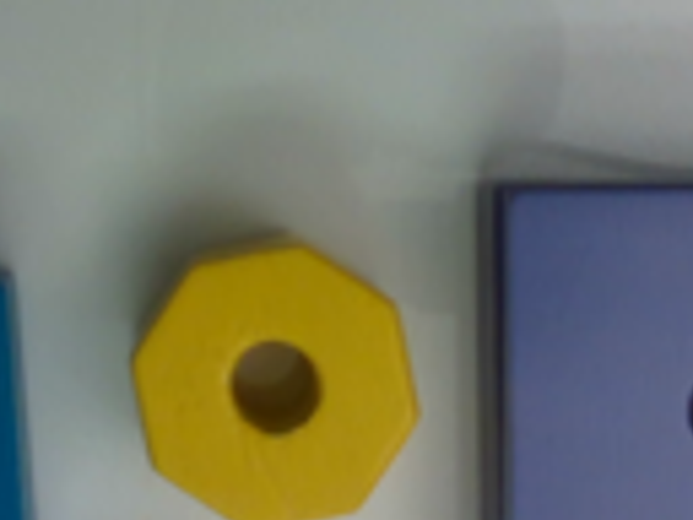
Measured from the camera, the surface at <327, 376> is 30.3 centimeters away.
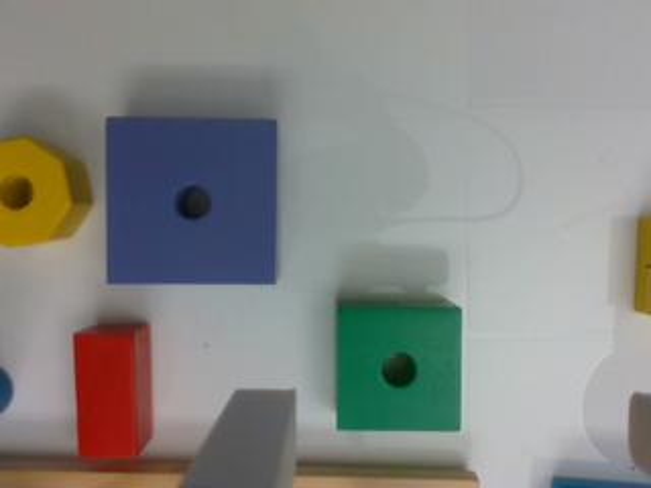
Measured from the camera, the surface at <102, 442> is 30.1 centimeters away.
